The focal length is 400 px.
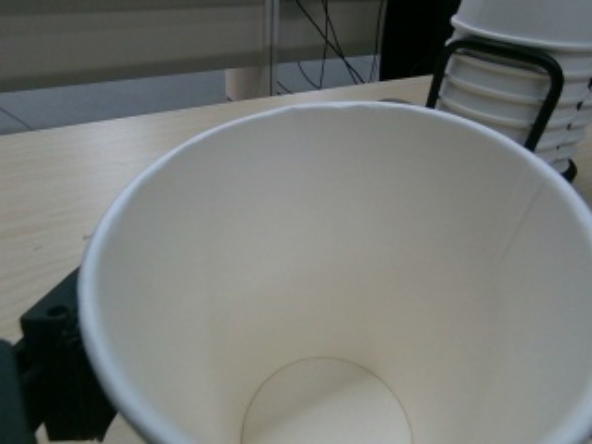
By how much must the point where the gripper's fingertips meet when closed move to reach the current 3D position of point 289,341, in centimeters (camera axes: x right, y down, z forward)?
(-1.0, 3.7, 3.7)

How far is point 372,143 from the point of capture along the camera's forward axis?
101 mm

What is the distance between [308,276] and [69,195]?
26.6 cm

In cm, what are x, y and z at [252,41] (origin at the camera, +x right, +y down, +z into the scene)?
(-17.6, -72.7, 161.1)

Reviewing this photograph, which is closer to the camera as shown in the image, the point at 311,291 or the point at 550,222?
the point at 550,222

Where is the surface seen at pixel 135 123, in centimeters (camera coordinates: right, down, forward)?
(-17.3, -10.7, 43.1)

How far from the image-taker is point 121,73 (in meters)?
1.47

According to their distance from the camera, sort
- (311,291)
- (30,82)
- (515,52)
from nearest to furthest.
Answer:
(311,291) → (515,52) → (30,82)

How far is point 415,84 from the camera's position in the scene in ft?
1.88

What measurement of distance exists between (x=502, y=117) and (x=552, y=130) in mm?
33

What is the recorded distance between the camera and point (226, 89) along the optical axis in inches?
77.76

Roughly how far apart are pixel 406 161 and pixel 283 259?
45mm

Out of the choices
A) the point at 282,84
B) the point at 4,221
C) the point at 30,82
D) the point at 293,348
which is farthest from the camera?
the point at 282,84

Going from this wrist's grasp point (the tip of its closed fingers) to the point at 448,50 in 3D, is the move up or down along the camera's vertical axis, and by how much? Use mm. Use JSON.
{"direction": "up", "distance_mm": 111}

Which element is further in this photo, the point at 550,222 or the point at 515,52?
the point at 515,52

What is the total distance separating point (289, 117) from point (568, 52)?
195mm

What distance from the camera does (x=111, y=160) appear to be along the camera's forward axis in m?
0.36

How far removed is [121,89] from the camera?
170.6 centimetres

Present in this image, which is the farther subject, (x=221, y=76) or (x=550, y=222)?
(x=221, y=76)

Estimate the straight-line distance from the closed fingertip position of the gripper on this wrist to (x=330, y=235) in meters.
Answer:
0.007

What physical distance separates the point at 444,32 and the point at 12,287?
1361mm

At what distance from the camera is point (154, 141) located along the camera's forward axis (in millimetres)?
397

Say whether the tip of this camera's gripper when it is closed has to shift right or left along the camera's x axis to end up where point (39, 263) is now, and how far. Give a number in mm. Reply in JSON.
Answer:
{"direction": "left", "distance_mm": 171}

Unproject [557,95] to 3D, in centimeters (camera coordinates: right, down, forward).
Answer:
(13.9, -6.8, 21.5)

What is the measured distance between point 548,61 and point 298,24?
160.9 cm

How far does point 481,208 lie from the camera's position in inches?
3.54

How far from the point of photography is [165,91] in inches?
71.00
